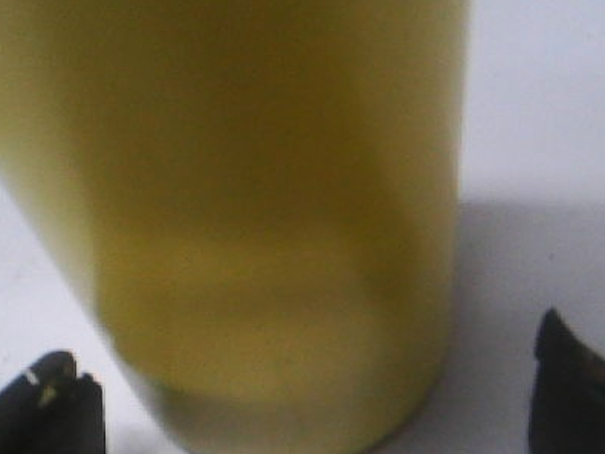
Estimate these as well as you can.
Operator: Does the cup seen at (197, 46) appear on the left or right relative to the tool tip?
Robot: Left, as far as I can tell.
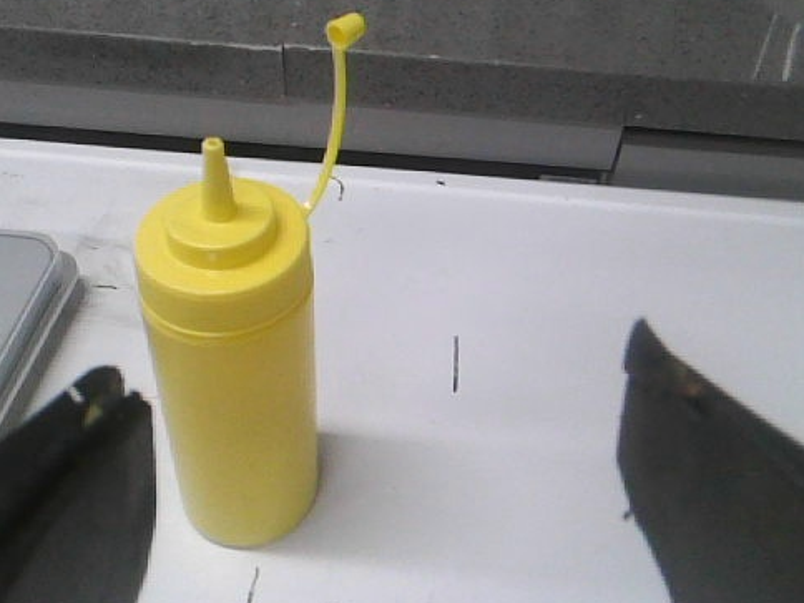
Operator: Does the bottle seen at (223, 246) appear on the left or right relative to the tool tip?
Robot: Left, as far as I can tell.
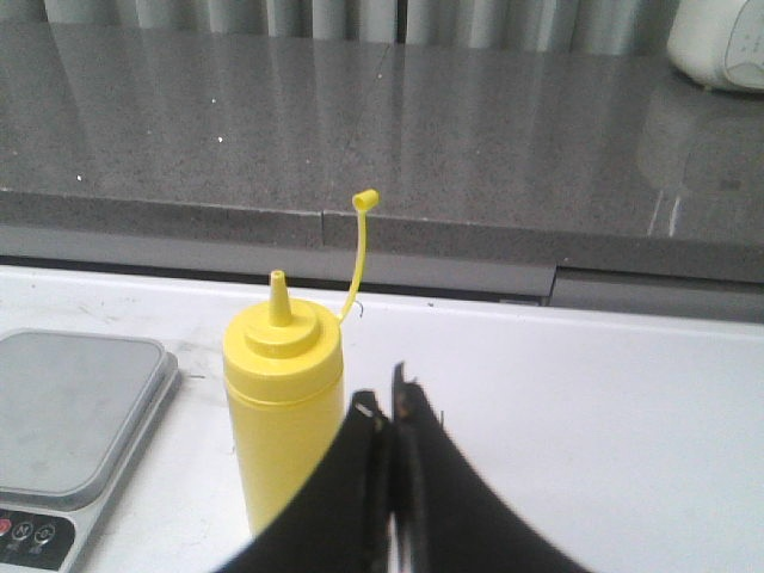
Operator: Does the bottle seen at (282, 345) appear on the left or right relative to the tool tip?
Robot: Left, as far as I can tell.
